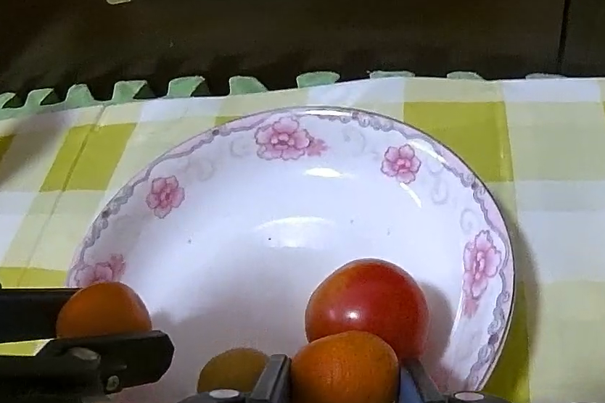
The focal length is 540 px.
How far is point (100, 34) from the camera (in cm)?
33.1
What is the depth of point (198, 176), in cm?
25.9
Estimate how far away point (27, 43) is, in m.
0.34
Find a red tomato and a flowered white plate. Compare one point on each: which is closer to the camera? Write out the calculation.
Red tomato: pixel (372, 296), depth ≈ 17.4 cm
Flowered white plate: pixel (235, 223), depth ≈ 25.4 cm
Compare the depths: 17.4 < 25.4
Answer: red tomato
